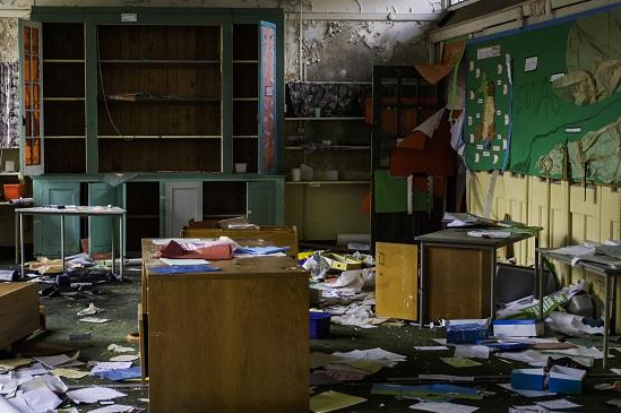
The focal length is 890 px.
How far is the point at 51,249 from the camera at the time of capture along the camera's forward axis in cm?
960

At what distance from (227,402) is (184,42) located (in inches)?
259

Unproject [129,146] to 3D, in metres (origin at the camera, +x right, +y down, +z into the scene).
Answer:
(-2.11, -0.70, 10.32)

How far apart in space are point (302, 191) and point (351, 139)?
86 centimetres

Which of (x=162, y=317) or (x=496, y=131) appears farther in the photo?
(x=496, y=131)

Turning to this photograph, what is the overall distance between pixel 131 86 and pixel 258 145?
1.65 m

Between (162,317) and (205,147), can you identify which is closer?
(162,317)

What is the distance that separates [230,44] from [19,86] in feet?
7.67

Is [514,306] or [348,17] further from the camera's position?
[348,17]

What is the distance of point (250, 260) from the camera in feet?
16.1

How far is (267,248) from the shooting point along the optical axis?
5391mm

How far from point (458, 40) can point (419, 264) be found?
13.6ft

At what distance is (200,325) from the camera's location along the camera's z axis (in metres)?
4.50

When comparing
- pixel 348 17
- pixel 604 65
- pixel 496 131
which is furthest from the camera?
pixel 348 17

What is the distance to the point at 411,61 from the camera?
36.1 feet

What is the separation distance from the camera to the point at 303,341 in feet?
15.1

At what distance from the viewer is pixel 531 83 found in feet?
26.7

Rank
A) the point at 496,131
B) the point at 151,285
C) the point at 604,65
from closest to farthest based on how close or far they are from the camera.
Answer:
the point at 151,285, the point at 604,65, the point at 496,131

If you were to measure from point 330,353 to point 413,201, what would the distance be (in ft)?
15.2

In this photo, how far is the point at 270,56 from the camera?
10073mm

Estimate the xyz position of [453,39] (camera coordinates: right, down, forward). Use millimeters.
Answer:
(1619, -1911, 10303)

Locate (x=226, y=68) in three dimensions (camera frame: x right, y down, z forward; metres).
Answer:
(-0.94, -1.55, 9.96)

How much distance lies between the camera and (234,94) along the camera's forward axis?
10449 mm
